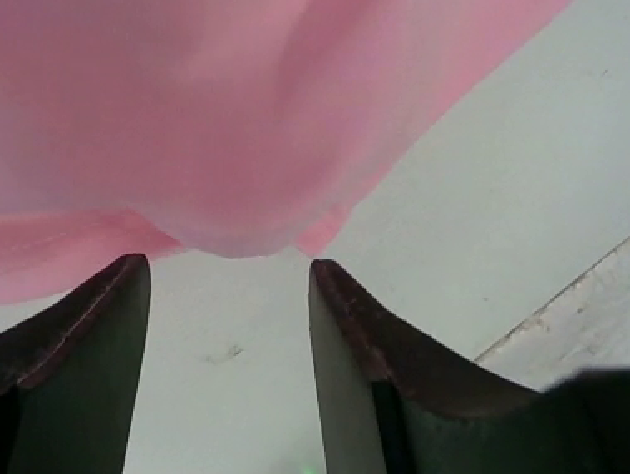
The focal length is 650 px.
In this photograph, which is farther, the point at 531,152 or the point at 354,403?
the point at 531,152

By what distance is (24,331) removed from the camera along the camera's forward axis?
0.10 m

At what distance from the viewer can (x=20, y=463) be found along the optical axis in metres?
0.07

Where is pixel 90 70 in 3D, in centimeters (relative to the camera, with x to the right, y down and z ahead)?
(-6.9, -5.1, 19.2)

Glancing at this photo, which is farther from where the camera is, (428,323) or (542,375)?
(542,375)

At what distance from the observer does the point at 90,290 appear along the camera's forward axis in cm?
11.9

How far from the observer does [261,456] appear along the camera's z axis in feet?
1.21

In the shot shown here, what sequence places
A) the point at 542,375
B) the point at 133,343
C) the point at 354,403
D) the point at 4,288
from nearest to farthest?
the point at 354,403 → the point at 133,343 → the point at 4,288 → the point at 542,375

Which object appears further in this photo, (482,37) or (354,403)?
(482,37)

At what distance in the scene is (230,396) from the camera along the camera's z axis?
32.7cm

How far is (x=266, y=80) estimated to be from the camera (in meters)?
0.22

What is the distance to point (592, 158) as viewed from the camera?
0.33 meters

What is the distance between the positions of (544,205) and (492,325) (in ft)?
0.27

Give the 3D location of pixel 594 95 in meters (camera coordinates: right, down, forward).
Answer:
(0.127, -0.065, 0.304)

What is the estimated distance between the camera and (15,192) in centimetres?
19.1

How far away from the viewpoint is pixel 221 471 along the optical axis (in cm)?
36.3

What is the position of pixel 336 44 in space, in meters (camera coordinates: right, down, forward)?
(0.007, -0.067, 0.222)

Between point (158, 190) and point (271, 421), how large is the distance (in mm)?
181

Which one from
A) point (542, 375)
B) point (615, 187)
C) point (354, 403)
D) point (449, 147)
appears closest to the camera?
point (354, 403)

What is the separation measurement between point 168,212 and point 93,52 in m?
0.06

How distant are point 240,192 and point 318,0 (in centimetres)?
7.0

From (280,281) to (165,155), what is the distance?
99mm
